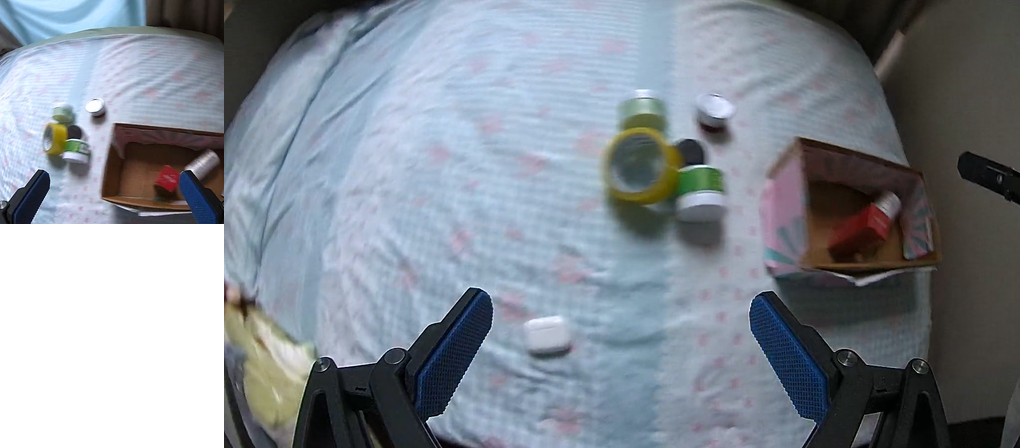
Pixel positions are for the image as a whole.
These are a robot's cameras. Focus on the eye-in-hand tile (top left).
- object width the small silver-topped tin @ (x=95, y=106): 6.0 cm.
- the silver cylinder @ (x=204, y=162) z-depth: 31.3 cm.
